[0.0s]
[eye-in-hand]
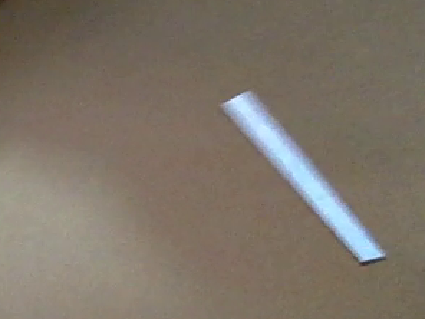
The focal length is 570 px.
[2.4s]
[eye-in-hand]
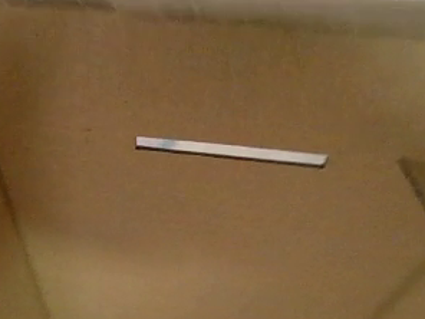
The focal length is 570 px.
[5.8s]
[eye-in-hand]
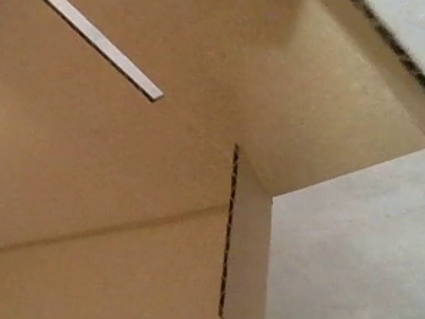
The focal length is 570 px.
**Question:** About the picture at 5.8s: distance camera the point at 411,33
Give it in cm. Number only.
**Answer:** 36.9

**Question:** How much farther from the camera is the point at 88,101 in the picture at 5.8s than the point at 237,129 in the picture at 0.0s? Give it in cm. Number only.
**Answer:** 4.5

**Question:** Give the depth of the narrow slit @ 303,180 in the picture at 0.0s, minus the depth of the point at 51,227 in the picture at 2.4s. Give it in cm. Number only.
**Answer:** -8.5

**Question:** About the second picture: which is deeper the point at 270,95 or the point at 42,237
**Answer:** point at 42,237

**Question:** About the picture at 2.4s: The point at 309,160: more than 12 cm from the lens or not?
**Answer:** yes

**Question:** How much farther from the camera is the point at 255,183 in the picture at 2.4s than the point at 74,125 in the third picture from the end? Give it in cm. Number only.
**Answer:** 4.7

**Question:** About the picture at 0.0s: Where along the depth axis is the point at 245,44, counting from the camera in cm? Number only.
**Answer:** 11.6

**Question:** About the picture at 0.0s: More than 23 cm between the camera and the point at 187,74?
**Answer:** no

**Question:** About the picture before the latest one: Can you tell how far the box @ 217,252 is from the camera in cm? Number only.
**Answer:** 22.7

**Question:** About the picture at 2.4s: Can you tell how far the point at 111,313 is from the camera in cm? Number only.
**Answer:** 28.8

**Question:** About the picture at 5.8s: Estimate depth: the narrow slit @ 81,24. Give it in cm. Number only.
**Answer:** 14.8

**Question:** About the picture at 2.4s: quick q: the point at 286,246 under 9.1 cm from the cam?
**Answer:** no

